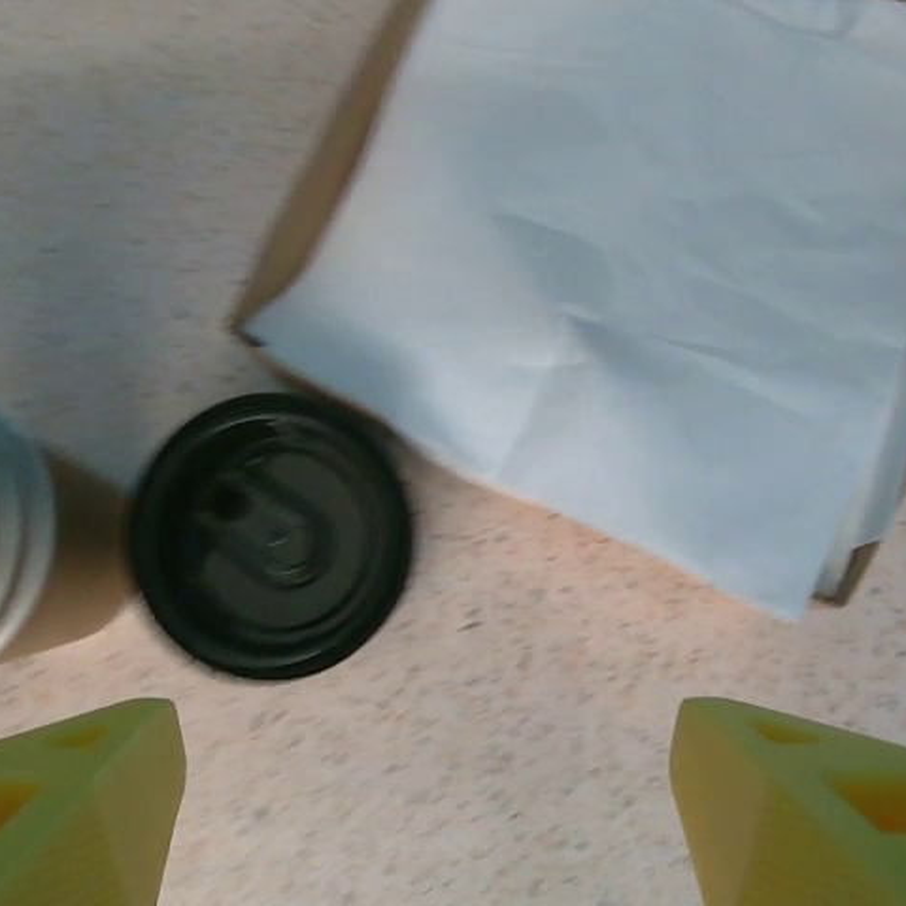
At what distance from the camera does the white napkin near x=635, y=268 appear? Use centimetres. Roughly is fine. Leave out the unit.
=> 25
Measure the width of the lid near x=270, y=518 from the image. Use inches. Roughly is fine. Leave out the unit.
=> 3
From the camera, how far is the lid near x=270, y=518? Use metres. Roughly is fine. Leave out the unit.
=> 0.24
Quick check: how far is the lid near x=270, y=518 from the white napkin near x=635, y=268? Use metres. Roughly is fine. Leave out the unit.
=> 0.15
